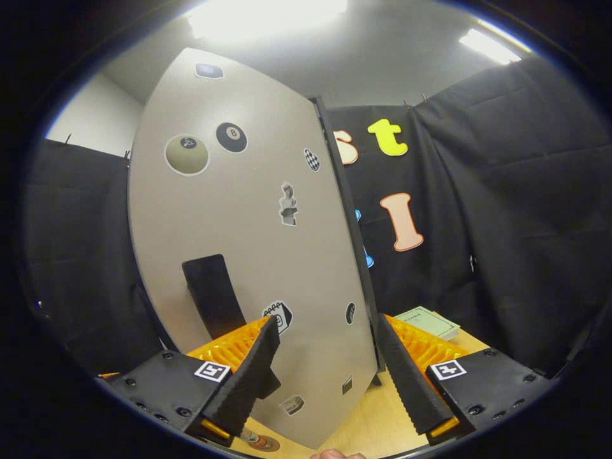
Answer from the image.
Find out if the point at (417, 174) is farther than 30 inches from the camera
True or false?
true
Identify the one closer to the camera: the point at (361, 166) or the point at (306, 176).
the point at (306, 176)
Estimate depth: the point at (451, 208).
31.9 inches
Of the two, the point at (458, 124) and the point at (467, 335), which one is farther back?
the point at (458, 124)
